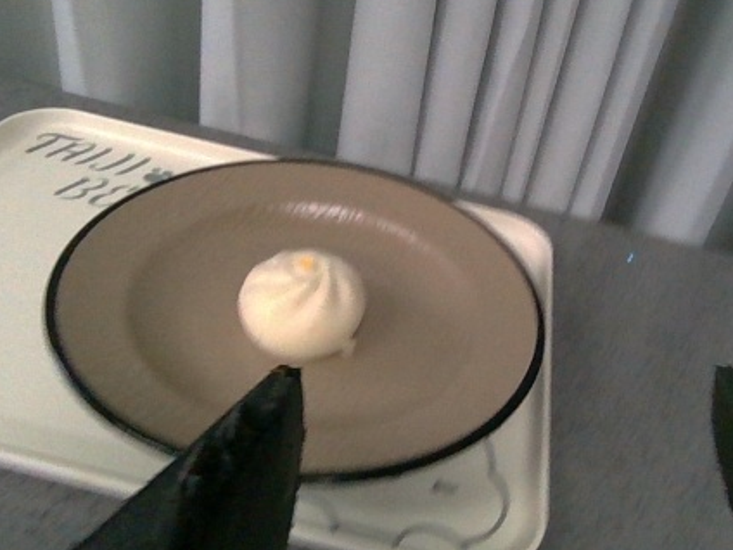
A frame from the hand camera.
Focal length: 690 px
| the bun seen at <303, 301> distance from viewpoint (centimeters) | 32 |
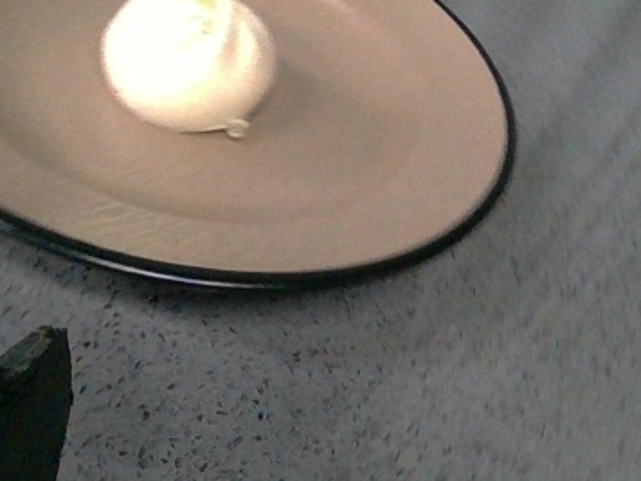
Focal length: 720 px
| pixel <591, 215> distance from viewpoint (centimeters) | 31 |
